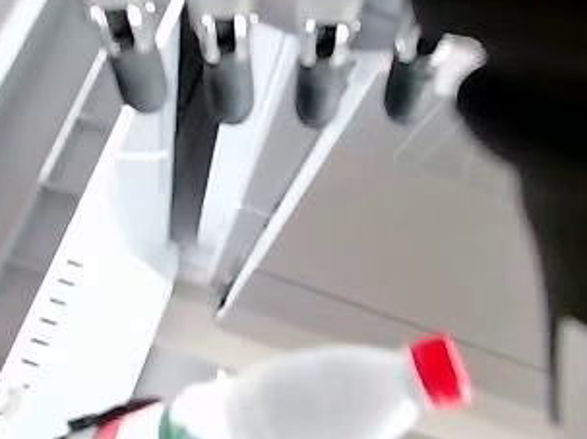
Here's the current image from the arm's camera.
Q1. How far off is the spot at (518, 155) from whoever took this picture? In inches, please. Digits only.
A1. 2.6

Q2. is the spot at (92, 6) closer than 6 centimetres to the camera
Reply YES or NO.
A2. NO

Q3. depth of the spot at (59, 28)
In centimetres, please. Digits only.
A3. 28.2

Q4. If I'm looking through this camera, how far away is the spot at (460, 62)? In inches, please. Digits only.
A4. 8.8

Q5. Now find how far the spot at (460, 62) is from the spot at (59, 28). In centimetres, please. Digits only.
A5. 17.5

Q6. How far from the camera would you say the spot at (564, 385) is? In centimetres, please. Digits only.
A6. 7.9

